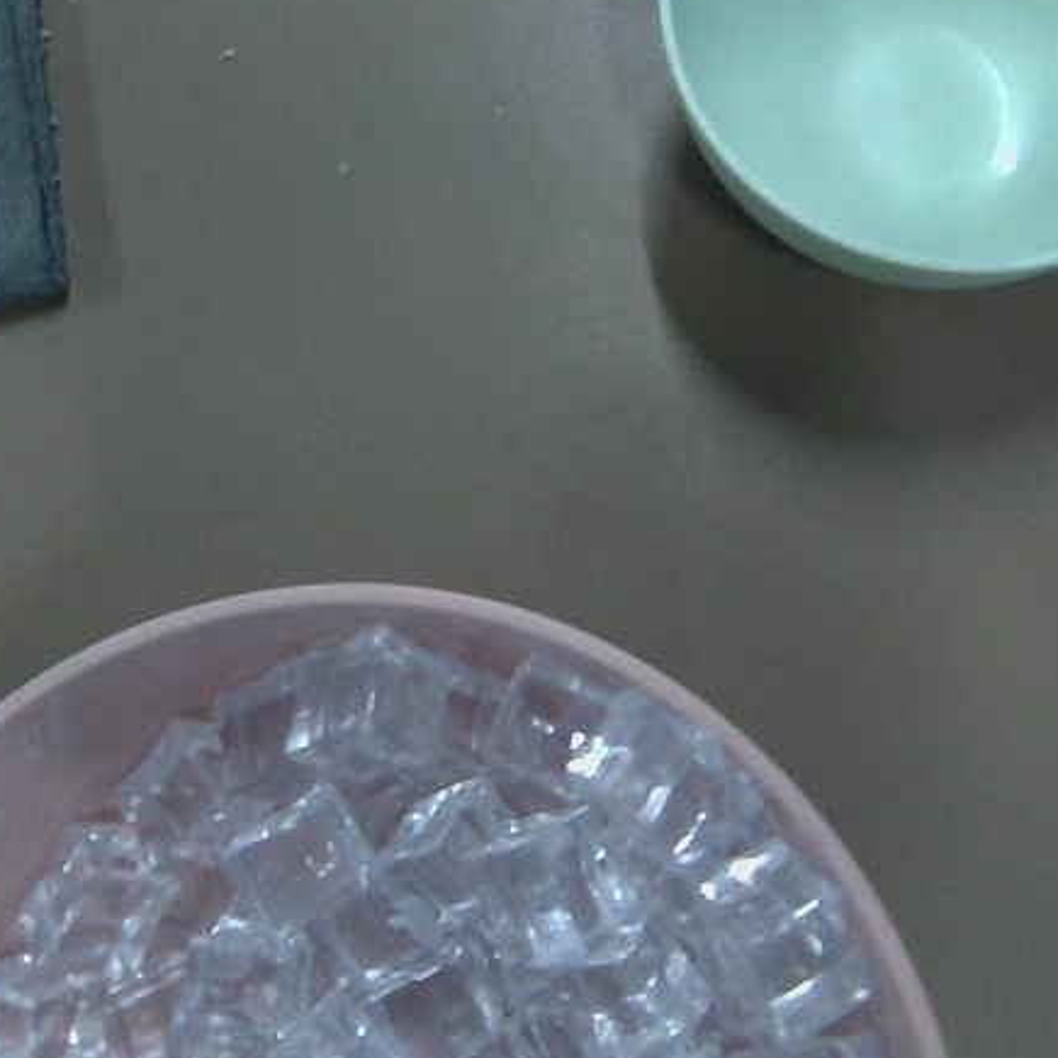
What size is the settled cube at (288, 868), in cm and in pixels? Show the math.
True size ~ 2.7 cm
Endpoints: (244, 896), (357, 825)
Size in the image = sqrt((357 - 244)**2 + (896 - 825)**2) = 133 px
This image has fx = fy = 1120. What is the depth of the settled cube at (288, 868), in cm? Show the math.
Depth = focal length * true size / size in the image = 1120 * 2.7 / 133 = 22.7 cm
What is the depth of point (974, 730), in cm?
27.8
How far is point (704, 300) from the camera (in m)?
0.301
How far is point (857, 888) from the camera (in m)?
0.185
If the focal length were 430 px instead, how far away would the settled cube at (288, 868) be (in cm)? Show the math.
Depth = focal length * true size / size in the image = 430 * 2.7 / 133 = 8.7 cm
